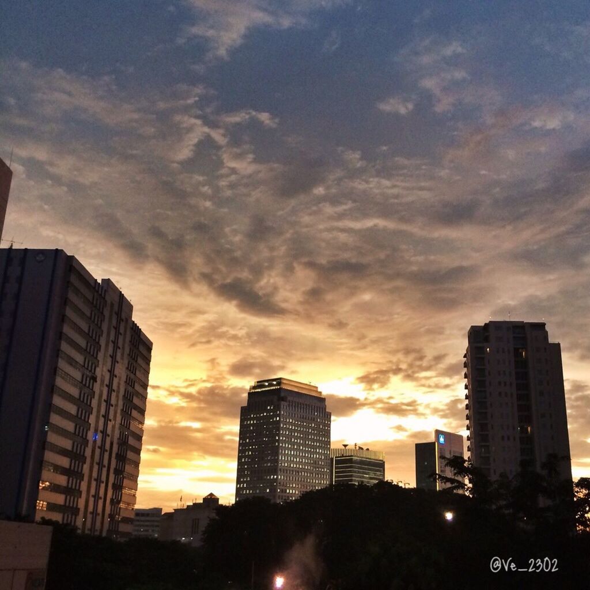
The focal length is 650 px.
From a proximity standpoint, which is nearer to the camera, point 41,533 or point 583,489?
point 41,533

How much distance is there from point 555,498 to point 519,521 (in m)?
4.88

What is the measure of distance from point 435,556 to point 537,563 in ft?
58.1

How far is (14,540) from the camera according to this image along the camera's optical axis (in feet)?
152

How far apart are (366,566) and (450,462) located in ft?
115

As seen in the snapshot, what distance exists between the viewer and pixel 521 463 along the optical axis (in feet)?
258

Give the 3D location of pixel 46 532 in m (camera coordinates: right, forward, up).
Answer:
(-19.45, 50.81, -18.59)

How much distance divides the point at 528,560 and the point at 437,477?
20.8 m

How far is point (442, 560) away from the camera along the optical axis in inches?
1770

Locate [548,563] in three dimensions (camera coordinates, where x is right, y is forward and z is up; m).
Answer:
(22.39, 57.31, -23.71)

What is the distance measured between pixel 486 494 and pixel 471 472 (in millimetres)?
3619

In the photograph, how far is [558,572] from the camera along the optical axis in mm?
57500

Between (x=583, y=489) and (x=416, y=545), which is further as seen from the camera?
(x=583, y=489)

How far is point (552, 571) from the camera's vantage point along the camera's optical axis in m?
57.1

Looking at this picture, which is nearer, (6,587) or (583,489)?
(6,587)

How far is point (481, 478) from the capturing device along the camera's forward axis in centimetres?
7044

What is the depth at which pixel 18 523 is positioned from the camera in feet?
154

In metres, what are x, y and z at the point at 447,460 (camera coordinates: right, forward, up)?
(18.14, 77.31, -19.65)

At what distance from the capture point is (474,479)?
234 ft

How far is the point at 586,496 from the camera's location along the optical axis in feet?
218

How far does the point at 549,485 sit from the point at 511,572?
598 inches
